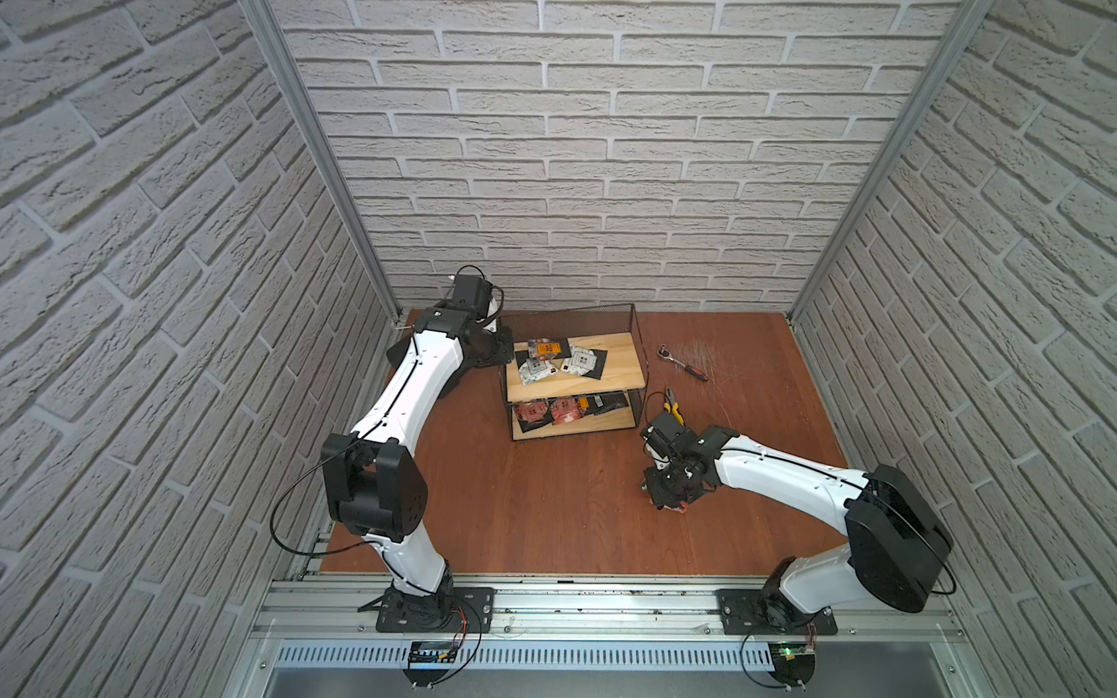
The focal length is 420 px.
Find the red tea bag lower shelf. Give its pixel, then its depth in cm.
(527, 411), 99.4 cm
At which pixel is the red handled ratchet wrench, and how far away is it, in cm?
(664, 351), 112.0 cm
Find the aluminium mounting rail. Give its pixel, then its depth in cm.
(529, 613), 76.6 cm
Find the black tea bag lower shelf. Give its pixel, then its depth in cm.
(598, 403), 100.9 cm
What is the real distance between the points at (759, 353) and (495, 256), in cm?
75.4
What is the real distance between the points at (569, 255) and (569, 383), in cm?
40.5
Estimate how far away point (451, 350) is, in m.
0.57
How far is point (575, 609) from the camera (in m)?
0.77
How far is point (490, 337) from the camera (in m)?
0.74
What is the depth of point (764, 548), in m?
0.83
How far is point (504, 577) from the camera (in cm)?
81.9
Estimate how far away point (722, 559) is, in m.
0.82
